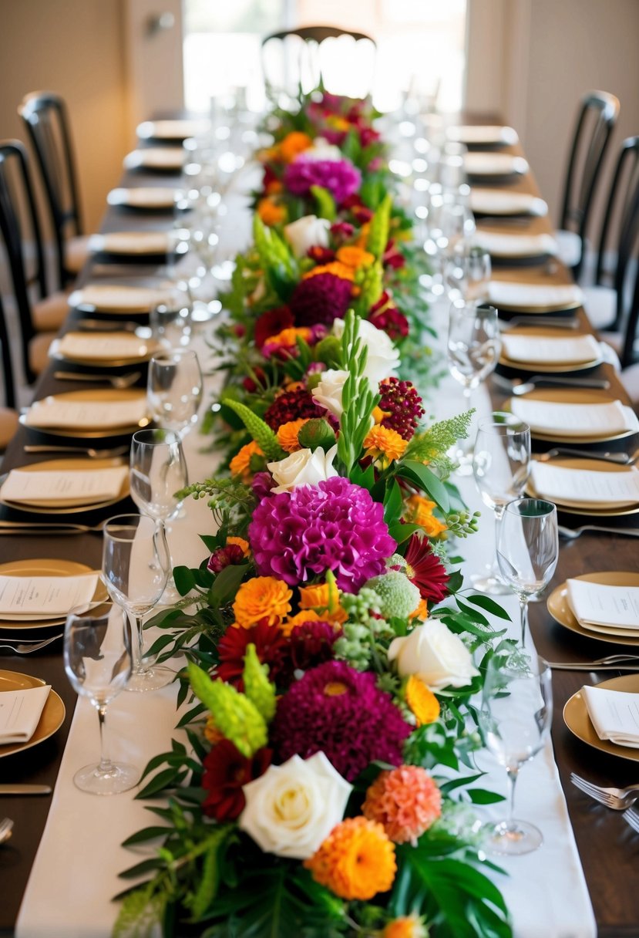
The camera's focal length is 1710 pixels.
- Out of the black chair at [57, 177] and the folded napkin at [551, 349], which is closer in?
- the folded napkin
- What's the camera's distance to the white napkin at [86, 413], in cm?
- 322 cm
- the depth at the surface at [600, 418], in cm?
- 315 cm
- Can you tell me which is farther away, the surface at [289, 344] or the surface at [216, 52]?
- the surface at [216, 52]
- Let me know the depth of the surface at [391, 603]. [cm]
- 225 cm
